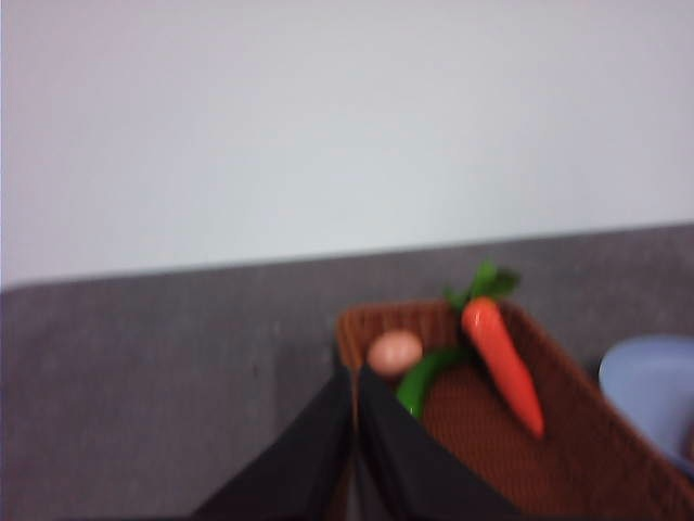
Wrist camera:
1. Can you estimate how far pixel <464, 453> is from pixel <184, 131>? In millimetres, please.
540 mm
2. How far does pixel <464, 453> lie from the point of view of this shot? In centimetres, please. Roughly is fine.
Estimated at 41 cm.
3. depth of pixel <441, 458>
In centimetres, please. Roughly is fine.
It's about 8 cm away.
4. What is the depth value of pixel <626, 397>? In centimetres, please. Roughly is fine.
Around 47 cm.
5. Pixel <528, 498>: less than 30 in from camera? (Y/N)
Y
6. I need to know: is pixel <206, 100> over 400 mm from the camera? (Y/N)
Y
